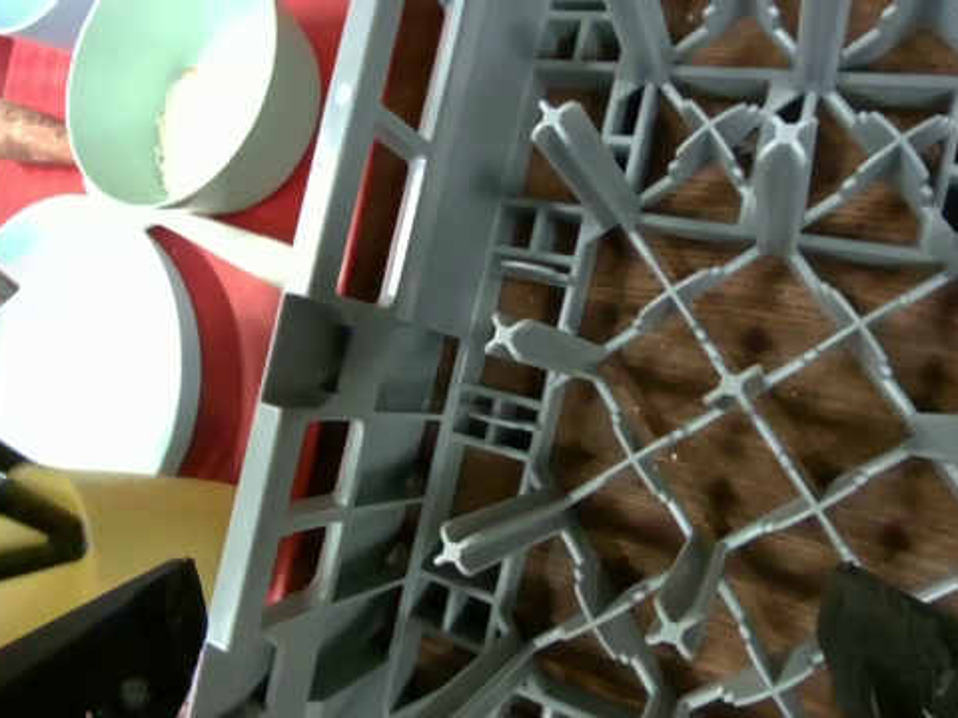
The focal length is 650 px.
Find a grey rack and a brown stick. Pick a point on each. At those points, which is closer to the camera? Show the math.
Grey rack: at (338, 359), depth ≈ 18.6 cm
Brown stick: at (6, 130), depth ≈ 33.7 cm
Depths: 18.6 < 33.7
Answer: grey rack
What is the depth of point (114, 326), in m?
0.327
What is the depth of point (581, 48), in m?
0.235
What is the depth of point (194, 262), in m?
0.314
